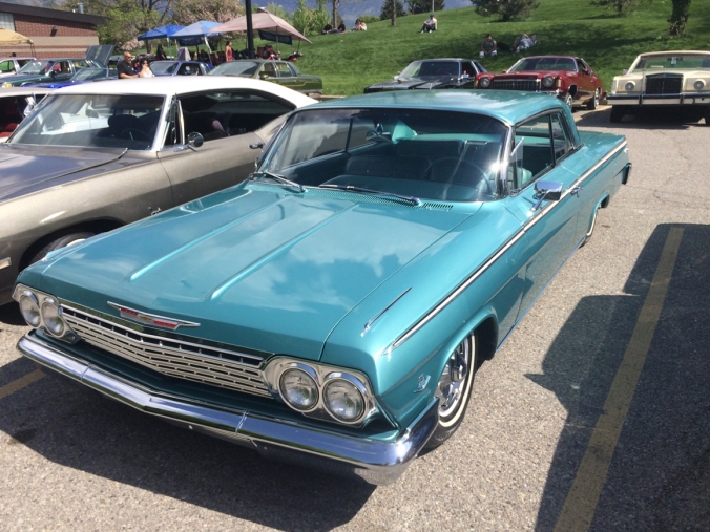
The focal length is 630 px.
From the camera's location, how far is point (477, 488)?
2636 mm

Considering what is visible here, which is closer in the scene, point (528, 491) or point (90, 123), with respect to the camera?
point (528, 491)

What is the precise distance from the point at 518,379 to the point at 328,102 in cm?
213

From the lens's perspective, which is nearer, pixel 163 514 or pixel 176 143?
pixel 163 514

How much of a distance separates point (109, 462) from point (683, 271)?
4.33m

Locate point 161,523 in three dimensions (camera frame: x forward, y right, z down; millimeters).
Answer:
(2462, -761, 1010)

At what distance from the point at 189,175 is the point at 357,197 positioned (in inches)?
85.0

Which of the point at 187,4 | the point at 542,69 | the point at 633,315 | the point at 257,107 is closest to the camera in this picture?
the point at 633,315

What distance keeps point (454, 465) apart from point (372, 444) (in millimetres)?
754

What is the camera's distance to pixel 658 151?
9.91 m

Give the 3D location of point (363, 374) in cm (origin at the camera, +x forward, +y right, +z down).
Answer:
(215, 3, 37)

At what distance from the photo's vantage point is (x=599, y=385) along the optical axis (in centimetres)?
338

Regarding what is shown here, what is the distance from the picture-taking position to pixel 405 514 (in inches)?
98.6

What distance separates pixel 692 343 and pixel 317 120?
2.70 m

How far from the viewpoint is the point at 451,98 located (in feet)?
13.2

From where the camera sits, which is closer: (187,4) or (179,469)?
(179,469)

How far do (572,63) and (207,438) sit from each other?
14379mm

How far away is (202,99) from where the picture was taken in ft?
18.1

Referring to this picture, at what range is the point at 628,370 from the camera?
11.5 ft

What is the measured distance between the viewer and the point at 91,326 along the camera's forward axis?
2674 millimetres

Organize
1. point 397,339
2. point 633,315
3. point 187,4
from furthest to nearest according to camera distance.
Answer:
1. point 187,4
2. point 633,315
3. point 397,339

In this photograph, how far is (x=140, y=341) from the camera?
8.23 feet

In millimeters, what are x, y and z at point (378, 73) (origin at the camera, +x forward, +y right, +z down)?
(27864, 1050, -8542)
